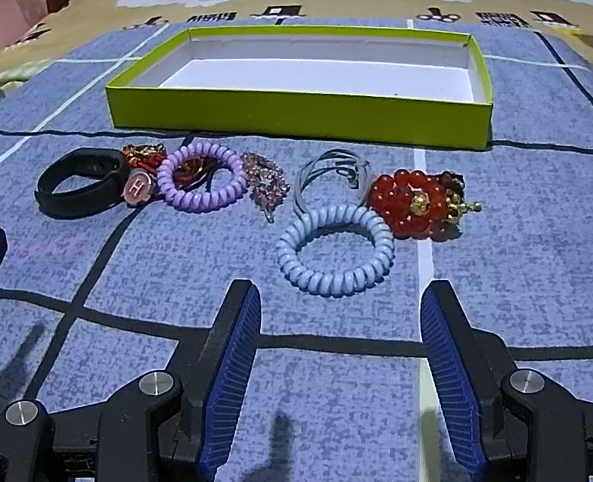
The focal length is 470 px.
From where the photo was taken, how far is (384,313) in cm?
18.9

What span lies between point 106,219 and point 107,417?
0.650 feet

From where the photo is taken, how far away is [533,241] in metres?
0.212

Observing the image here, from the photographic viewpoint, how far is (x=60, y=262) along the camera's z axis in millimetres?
221

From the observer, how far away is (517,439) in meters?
0.067

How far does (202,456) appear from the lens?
0.071 metres

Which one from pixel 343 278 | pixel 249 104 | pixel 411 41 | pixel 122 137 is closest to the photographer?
pixel 343 278

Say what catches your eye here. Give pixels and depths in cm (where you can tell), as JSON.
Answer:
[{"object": "pale blue coil bracelet", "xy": [335, 249]}, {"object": "red bead bracelet", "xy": [413, 203]}, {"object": "blue bedspread", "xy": [568, 260], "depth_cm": 20.0}]

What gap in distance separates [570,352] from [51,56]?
0.836 m

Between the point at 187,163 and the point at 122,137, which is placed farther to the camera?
the point at 122,137

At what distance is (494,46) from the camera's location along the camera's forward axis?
16.56 inches

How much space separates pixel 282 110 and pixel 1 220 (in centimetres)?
20.0

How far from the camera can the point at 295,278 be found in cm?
20.6

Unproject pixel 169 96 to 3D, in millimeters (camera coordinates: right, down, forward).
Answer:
(-90, -98, 306)

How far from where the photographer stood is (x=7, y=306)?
19.8 cm

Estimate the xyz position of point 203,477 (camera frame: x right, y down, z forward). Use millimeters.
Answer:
(-16, 40, 71)

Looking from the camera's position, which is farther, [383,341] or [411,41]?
[411,41]

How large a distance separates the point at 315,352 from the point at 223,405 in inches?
3.74
